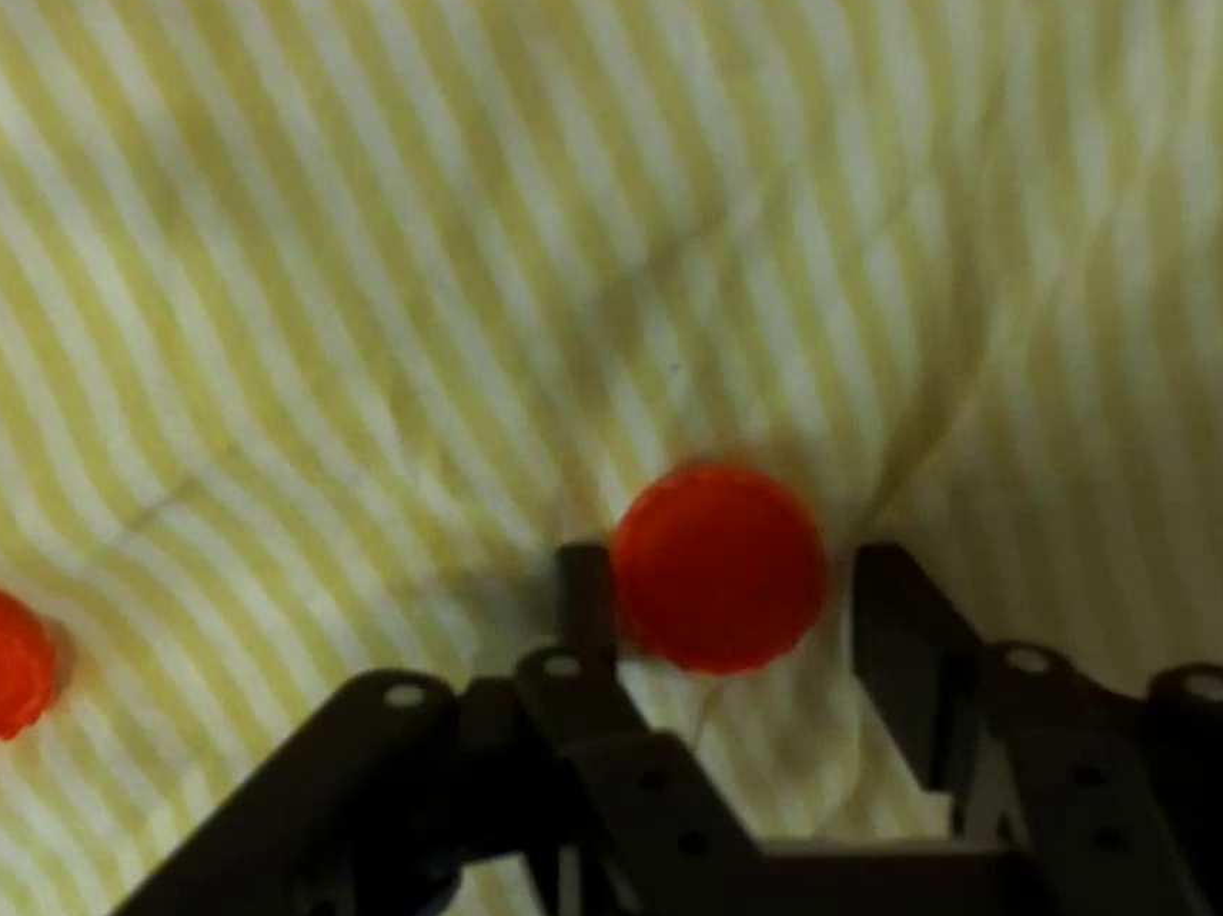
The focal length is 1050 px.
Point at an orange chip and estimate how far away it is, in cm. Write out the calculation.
Location: (721, 568)
Edge pixels: (611, 569), (832, 569)
Size in the image = 832 - 611 = 221 px
Physical size ≈ 3.2 cm
Distance = focal length * physical size / size in the image = 1050 * 3.2 / 221 = 15.2 cm
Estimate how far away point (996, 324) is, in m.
0.142
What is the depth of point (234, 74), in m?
0.131
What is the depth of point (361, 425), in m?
0.144
